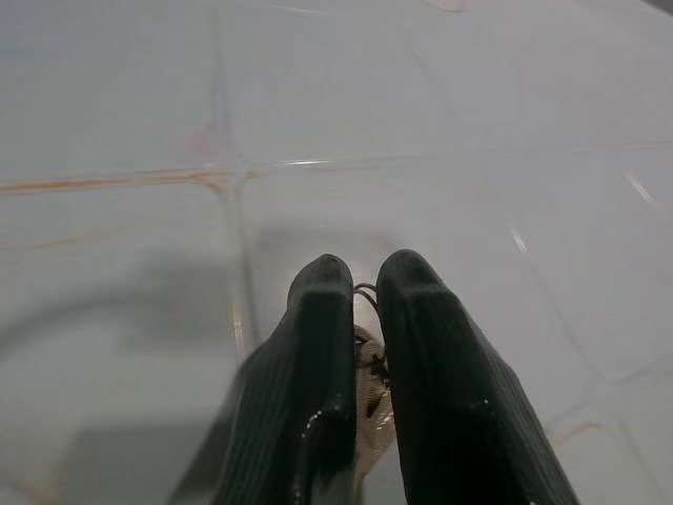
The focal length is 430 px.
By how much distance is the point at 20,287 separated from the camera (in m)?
0.10

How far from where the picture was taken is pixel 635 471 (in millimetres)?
125

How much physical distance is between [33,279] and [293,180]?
7.8 cm

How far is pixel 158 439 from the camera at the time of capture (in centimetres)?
9.1

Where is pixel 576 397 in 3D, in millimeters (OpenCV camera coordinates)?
(75, 47, 134)

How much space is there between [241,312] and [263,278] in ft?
0.04

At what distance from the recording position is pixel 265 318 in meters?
0.11

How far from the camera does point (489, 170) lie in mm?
186

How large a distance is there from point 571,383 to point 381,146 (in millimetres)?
107

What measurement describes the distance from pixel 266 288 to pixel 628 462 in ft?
0.38

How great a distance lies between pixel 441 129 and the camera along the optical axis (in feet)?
0.63

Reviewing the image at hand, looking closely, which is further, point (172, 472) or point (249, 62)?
point (249, 62)

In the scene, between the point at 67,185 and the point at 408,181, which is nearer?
the point at 67,185

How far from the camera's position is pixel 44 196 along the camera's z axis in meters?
0.11

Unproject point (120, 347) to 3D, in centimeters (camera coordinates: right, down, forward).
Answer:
(-5.0, 2.3, 9.9)

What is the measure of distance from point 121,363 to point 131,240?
3.3 cm

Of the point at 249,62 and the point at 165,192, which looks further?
the point at 249,62

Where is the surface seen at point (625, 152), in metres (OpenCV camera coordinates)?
(0.163, -0.054, 0.241)

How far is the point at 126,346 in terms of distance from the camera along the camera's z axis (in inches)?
3.90

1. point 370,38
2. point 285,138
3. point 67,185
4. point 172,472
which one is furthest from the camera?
point 370,38

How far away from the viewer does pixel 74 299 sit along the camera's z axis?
10.1cm

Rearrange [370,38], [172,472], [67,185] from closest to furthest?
[172,472] → [67,185] → [370,38]

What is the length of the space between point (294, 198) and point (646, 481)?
133 mm
